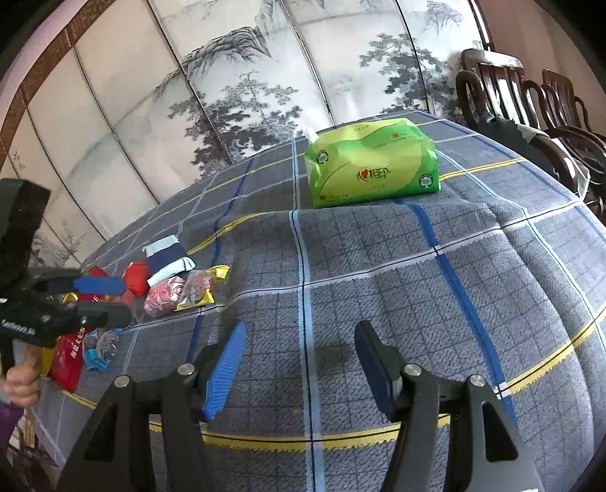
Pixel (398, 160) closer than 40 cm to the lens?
Yes.
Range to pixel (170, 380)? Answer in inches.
2.5 in.
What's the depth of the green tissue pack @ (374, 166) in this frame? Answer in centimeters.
18.9 cm.
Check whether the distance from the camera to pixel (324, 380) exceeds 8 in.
No.
